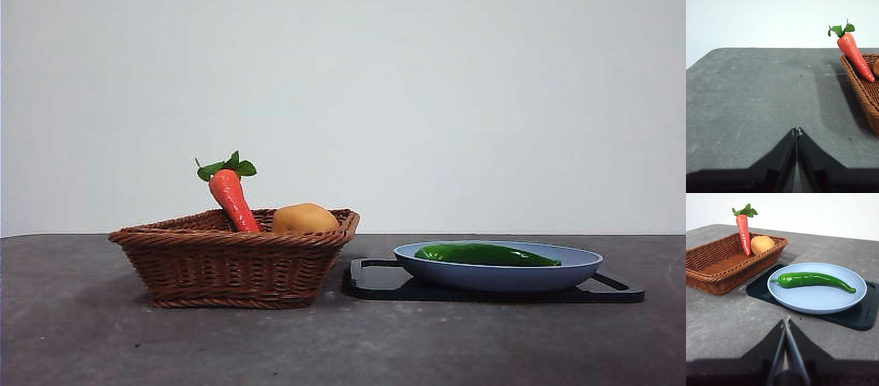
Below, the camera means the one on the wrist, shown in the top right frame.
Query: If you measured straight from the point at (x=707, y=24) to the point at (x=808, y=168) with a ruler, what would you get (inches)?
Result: 29.5 in
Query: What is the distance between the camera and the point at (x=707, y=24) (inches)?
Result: 27.8 in
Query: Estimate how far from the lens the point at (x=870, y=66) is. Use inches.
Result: 18.3 in
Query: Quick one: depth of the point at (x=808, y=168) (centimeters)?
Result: 8.2 cm
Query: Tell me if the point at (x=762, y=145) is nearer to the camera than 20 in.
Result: Yes
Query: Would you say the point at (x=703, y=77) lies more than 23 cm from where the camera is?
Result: Yes
